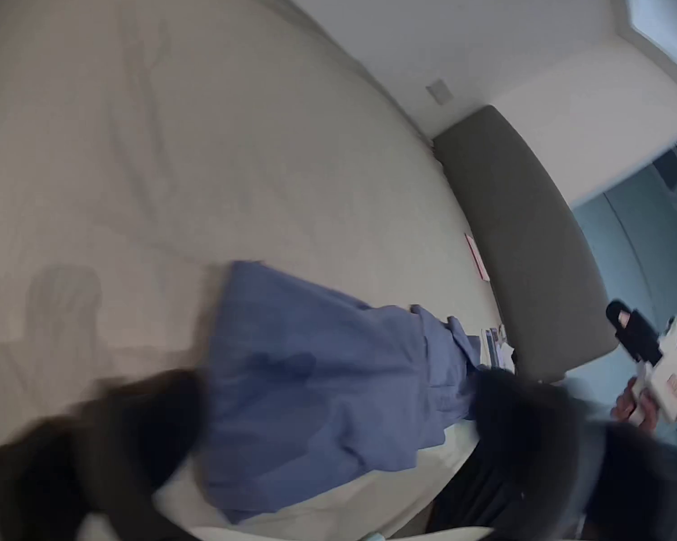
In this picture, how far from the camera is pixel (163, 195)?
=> 144mm
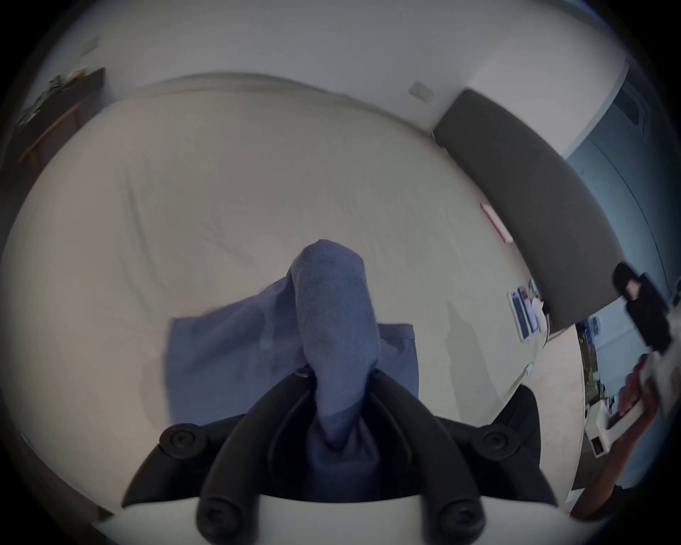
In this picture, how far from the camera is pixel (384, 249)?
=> 324mm
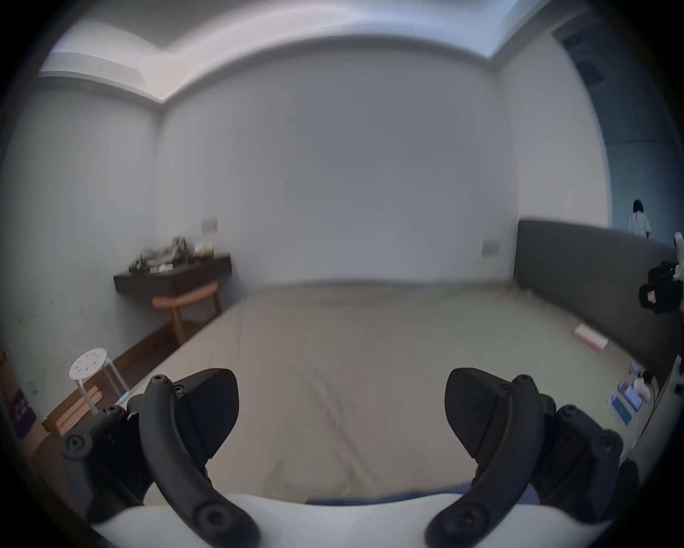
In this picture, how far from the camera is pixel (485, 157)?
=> 1097mm
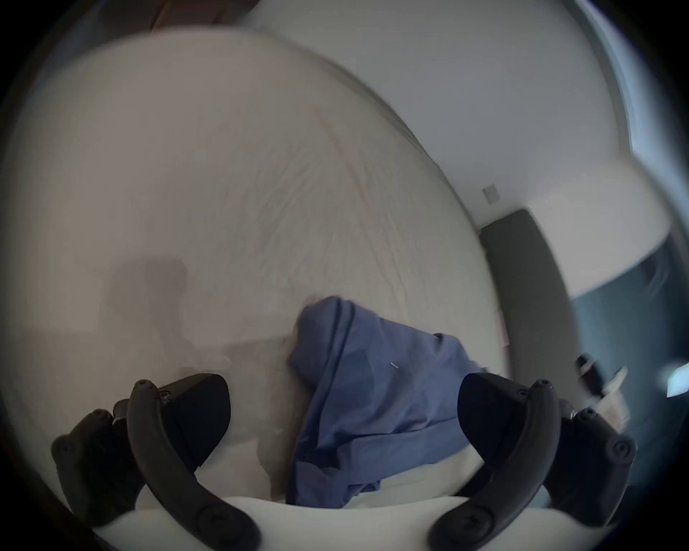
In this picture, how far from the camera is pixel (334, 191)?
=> 199mm
